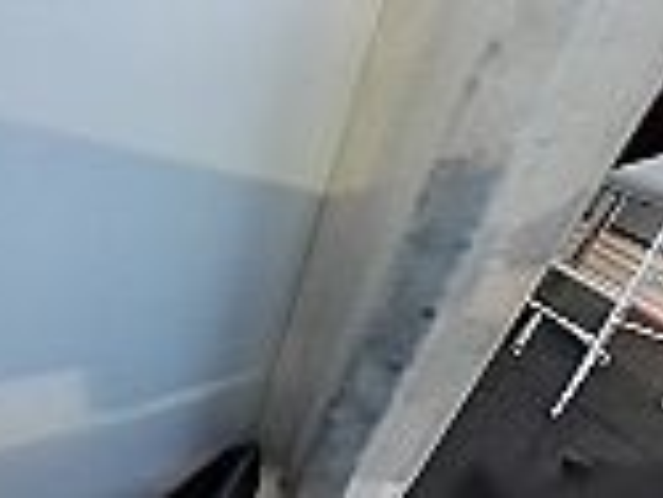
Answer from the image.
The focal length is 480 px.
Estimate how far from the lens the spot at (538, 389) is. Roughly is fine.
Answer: around 1.7 m
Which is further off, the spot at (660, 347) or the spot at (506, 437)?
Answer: the spot at (660, 347)
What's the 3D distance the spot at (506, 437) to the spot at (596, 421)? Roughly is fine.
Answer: around 0.4 m
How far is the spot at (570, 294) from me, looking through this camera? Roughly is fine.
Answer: around 2.3 m
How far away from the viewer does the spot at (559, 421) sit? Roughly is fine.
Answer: around 1.6 m
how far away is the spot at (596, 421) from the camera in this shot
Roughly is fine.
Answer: around 1.7 m
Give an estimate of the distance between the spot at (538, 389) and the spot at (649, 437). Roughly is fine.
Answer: around 0.4 m
